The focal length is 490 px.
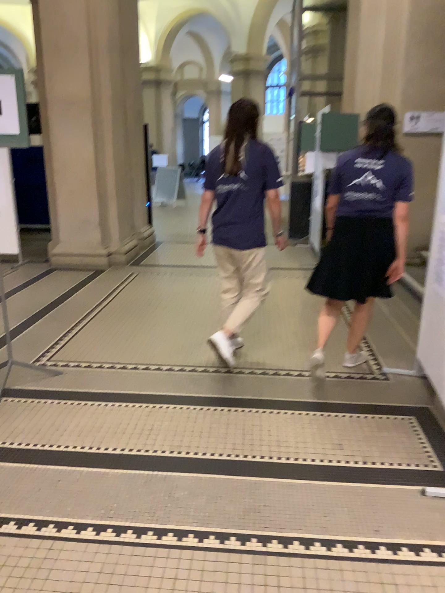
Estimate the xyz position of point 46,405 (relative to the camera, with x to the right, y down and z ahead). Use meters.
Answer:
(-0.99, 0.65, 2.78)

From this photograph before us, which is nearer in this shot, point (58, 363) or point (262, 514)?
point (262, 514)

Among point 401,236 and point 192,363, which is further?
point 192,363

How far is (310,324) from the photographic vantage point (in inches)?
158

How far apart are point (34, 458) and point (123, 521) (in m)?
0.62

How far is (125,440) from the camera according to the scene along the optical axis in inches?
96.0

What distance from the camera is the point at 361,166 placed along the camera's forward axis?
9.24 feet

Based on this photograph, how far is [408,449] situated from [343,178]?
1551mm

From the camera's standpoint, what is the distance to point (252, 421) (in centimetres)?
263

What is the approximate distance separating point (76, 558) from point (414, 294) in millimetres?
3817

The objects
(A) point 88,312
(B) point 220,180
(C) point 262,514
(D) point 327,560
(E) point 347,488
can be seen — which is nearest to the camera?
(D) point 327,560

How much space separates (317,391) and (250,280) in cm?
85

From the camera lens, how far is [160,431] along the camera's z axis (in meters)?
2.53

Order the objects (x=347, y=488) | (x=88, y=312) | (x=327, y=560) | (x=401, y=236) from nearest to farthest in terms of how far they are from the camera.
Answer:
(x=327, y=560) → (x=347, y=488) → (x=401, y=236) → (x=88, y=312)

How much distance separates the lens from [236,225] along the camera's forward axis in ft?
10.2

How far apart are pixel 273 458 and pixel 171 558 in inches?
28.3

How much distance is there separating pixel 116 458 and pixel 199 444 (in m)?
0.40

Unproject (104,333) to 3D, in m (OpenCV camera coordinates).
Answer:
(-0.90, 0.34, 3.79)

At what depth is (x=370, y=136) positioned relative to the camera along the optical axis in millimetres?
2785

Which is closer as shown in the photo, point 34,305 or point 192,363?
point 192,363

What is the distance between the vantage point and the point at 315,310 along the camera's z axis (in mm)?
4344

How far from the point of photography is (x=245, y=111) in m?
3.04

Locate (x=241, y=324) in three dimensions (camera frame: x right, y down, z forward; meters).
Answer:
(0.16, 0.28, 3.98)
